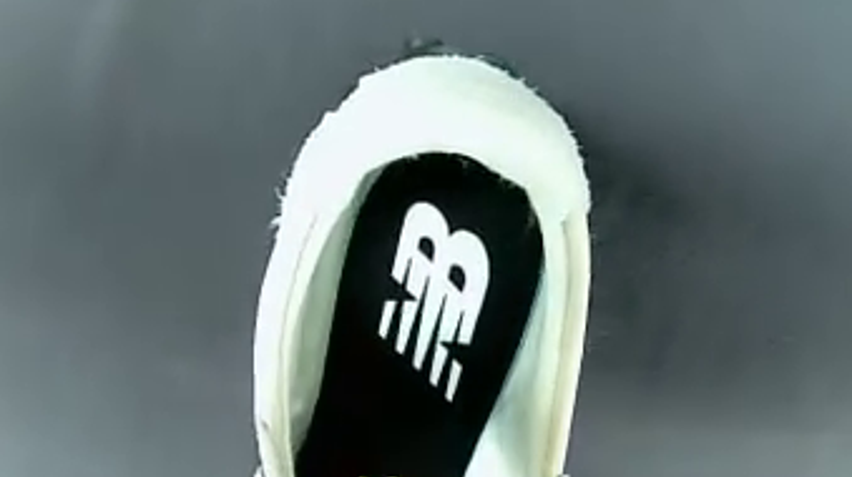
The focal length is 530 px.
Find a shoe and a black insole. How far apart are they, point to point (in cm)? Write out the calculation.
Shoe: pixel (423, 300), depth ≈ 15.9 cm
Black insole: pixel (446, 249), depth ≈ 15.3 cm
Offset in the image plane ≈ 1.6 cm
Depth offset = 15.9 - 15.3 = 0.6 cm
Total distance = √(offset in the image plane² + depth offset²) = √(1.6² + 0.6²) = 1.7 cm
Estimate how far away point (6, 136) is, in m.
0.201
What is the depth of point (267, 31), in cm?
18.1
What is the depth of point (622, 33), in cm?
16.8
